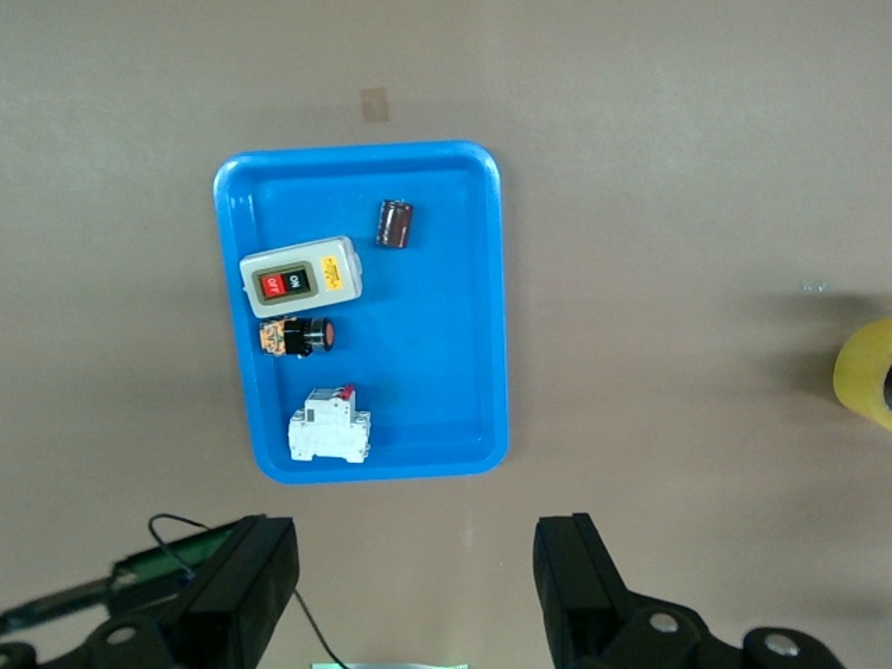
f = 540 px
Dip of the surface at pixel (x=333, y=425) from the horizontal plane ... 2 degrees
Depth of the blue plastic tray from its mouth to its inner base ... 0.03 m
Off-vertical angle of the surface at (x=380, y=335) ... 90 degrees
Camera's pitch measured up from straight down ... 14 degrees
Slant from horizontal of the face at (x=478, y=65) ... 0 degrees
